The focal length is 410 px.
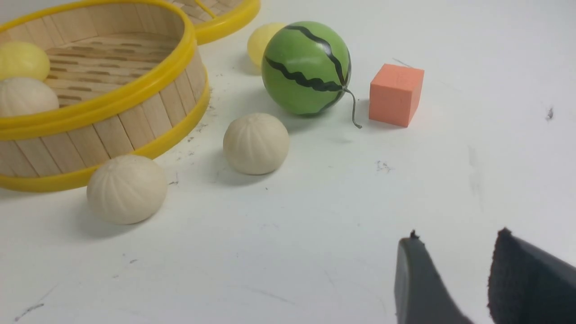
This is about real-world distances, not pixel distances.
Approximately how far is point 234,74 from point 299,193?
191mm

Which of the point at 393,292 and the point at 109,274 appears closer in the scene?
the point at 393,292

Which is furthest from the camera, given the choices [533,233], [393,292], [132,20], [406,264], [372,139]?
[132,20]

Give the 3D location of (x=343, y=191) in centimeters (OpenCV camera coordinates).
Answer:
(3.4, 1.6, 29.5)

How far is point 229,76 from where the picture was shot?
43.1cm

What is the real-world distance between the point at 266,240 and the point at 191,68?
170 millimetres

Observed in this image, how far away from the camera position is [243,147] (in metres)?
0.294

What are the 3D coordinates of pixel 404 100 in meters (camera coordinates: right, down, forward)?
(0.086, -0.055, 0.325)

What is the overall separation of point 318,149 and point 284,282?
12.4 centimetres

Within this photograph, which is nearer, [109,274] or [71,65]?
[109,274]

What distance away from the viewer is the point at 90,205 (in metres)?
0.278

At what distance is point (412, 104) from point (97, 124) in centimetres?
24.1

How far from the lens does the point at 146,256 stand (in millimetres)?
269

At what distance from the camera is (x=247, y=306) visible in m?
0.236

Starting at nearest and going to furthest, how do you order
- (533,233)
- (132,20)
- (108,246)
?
(533,233)
(108,246)
(132,20)

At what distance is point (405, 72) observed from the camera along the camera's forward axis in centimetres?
33.6

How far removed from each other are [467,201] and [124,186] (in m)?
0.230

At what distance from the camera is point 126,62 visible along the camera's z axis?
41.0 cm

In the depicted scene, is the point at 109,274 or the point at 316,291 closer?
the point at 316,291

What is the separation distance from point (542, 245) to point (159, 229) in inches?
9.73

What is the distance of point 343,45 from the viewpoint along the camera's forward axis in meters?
0.330

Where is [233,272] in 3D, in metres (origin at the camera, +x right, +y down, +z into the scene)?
(-0.039, 0.064, 0.254)

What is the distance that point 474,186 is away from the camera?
0.287 meters
